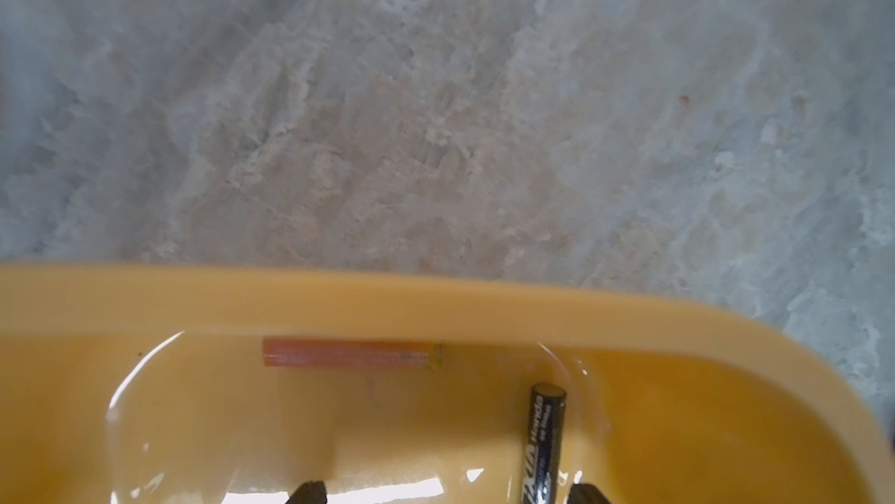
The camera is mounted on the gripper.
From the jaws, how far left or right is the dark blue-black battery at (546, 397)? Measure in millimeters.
Approximately 28 millimeters to the right.

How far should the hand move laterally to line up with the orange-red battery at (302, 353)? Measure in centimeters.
Estimate: 3.6 centimeters to the left.

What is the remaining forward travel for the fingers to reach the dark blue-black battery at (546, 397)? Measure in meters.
Still 0.020 meters.

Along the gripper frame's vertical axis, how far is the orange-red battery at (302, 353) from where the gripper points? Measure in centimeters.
You'd move 3.1 centimeters up.

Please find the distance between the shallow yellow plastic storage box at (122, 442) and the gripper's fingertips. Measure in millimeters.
Distance is 86 millimeters.

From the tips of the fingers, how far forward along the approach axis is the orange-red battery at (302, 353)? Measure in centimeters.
Approx. 1.5 centimeters.

